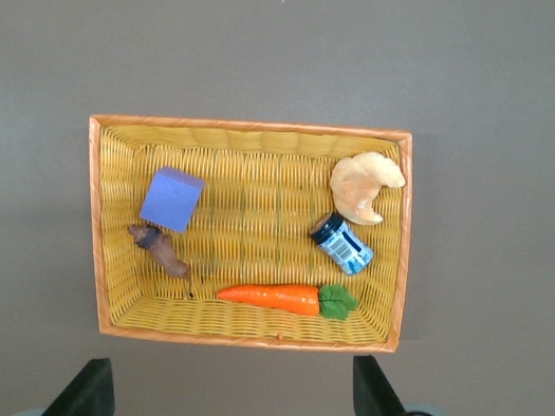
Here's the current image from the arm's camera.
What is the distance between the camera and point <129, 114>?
55 centimeters
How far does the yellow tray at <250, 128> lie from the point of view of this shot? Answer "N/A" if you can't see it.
49 centimeters
